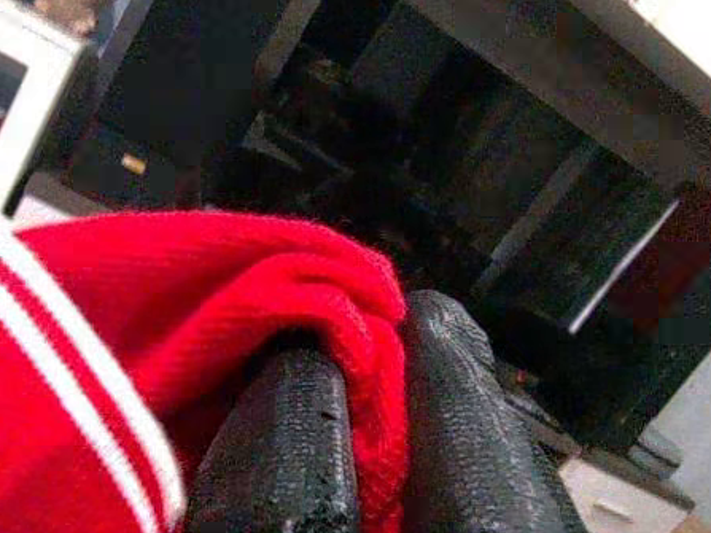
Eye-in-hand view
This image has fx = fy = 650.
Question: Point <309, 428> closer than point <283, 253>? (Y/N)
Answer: Y

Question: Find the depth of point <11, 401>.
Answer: 70 millimeters

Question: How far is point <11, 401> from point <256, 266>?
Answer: 33 millimeters

